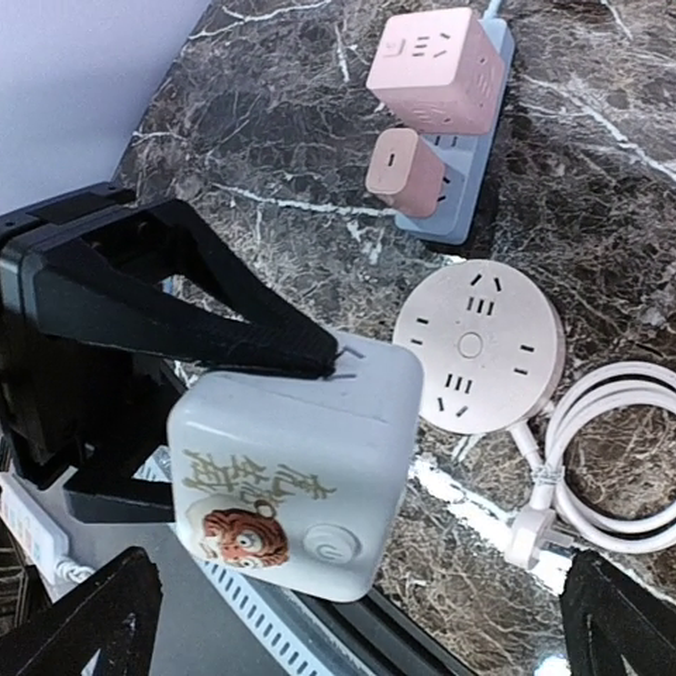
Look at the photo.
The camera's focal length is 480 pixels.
The side of the gripper that the small pink adapter at (x=435, y=73) is on is the right.
For the jaws to point directly at the small pink adapter at (x=435, y=73), the camera frame direction is up.
The separation between the fingertips and the round white power strip at (x=482, y=330) measures 0.193 meters.
Along where the gripper points, the separation between its tips and the small pink adapter at (x=435, y=73) is 0.214 meters.
